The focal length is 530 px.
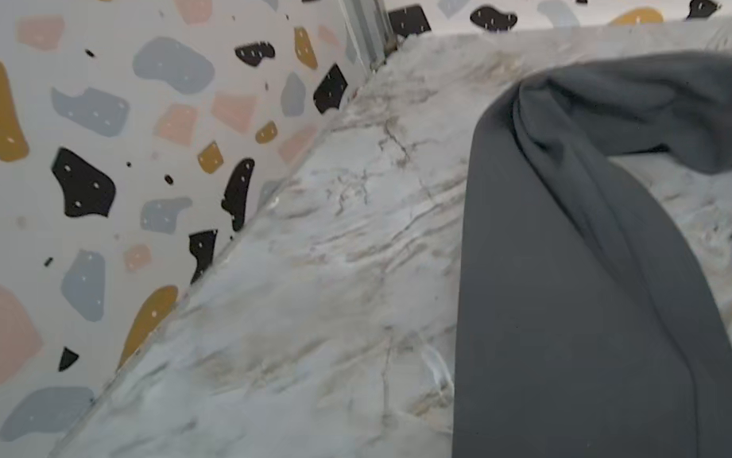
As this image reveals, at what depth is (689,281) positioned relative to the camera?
0.644 ft

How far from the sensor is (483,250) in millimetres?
244

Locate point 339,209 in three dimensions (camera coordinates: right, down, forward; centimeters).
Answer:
(-1.3, -1.2, 35.2)

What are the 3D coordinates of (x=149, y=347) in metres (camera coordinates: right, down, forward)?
(-0.109, 0.058, 0.321)

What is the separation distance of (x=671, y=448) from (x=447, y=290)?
0.422ft

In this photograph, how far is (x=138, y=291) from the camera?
1.279ft

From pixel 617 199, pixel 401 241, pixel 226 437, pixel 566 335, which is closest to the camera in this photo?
pixel 566 335

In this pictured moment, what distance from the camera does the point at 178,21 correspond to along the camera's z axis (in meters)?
0.41

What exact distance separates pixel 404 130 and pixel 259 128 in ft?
0.43

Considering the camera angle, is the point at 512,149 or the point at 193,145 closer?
the point at 512,149

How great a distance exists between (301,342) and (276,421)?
0.04 metres

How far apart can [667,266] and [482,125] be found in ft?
0.41

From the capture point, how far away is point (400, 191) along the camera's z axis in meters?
0.34

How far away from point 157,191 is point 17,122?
86mm

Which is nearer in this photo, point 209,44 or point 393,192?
point 393,192

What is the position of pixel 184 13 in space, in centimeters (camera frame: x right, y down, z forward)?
(-12.2, -14.3, 40.9)

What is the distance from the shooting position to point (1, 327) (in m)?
0.33

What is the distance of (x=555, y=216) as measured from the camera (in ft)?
0.79

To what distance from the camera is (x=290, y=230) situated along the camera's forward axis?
351mm

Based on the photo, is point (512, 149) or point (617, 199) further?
point (512, 149)

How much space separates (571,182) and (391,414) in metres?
0.13

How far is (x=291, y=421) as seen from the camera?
24.7 cm

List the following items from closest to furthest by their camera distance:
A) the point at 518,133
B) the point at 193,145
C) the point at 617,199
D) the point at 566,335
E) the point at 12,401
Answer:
1. the point at 566,335
2. the point at 617,199
3. the point at 518,133
4. the point at 12,401
5. the point at 193,145
